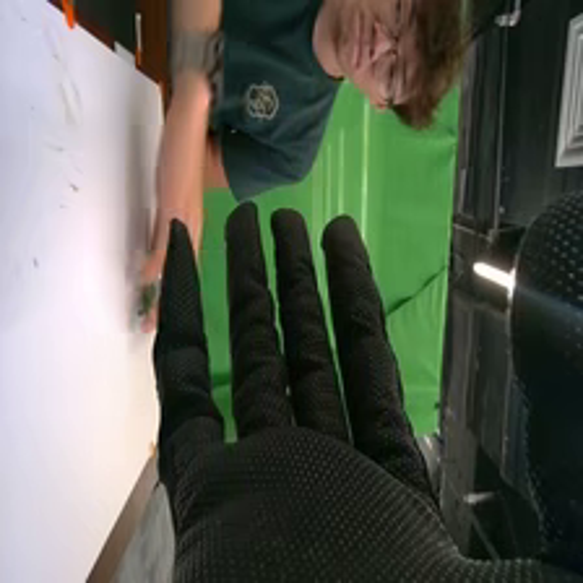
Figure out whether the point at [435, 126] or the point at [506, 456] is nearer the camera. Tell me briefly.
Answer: Should be the point at [435, 126].
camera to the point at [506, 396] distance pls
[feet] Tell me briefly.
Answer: Around 7.5 ft.
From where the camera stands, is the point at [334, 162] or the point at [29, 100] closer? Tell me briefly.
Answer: It's the point at [29, 100].
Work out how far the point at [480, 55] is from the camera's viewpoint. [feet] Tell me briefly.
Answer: It's roughly 8.0 ft from the lens.
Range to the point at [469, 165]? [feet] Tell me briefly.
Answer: The depth is 8.5 ft.
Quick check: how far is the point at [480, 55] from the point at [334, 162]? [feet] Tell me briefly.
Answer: Straight line: 6.0 ft.
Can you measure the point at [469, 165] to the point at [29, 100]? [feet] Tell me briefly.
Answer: Roughly 9.9 ft in a straight line.
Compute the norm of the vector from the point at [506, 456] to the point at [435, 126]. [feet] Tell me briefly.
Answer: ~5.8 ft
